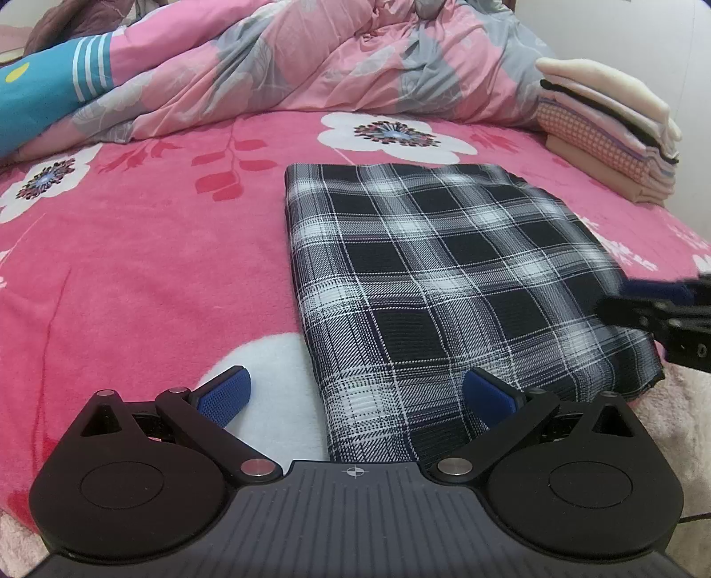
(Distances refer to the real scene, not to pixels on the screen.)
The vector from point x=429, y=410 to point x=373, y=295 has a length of 64 mm.
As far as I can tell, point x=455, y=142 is 499 mm from the camera.
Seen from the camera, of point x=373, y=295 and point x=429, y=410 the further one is point x=373, y=295.
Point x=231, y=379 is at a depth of 119 mm.
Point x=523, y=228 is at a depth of 216 mm.
